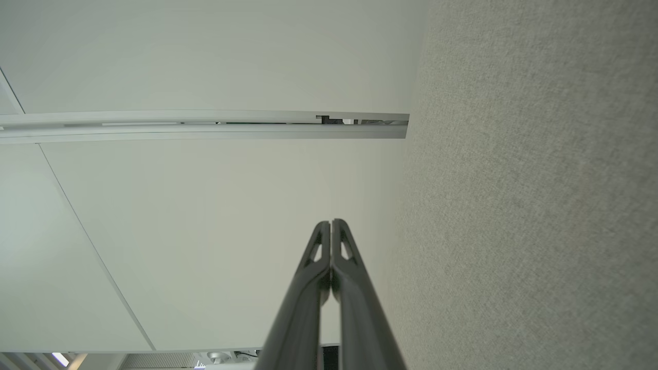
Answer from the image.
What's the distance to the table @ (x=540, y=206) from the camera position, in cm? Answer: 14.9 centimetres
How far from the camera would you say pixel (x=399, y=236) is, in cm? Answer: 40.8 centimetres
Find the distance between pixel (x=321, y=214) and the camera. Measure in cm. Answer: 77.1 centimetres
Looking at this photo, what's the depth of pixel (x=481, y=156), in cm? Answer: 20.4 centimetres
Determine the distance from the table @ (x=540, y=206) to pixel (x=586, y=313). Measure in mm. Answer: 61 millimetres
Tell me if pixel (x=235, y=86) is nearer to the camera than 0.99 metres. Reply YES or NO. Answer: YES
